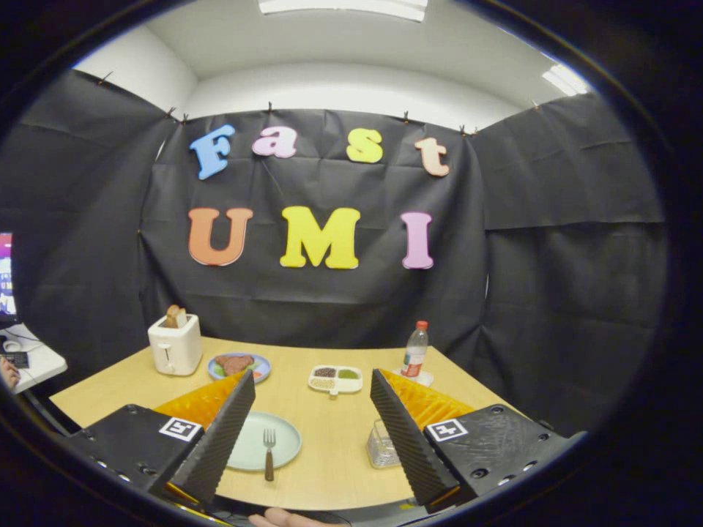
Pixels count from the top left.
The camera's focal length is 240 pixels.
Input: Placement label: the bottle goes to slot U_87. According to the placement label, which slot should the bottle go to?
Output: The bottle should go to slot U_87.
Input: Length of the straight line joining the divided white dish at column 336, row 378 and the red-capped bottle at column 415, row 351?
Output: 248mm
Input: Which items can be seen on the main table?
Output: There is a toaster with bread, a plate of meat, a divided dish, a bottle, a fork, an empty plate and a small clear container.
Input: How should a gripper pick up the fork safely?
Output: Grip it gently by its brown handle and keep the tines pointed away from people.
Input: From where this photo was taken, how far away is the white toaster at column 175, row 345?
Output: 444mm
Input: For this image, determine the depth of the divided white dish at column 336, row 378.
Output: 620mm
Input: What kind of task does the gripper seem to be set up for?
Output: Preparing or serving a meal
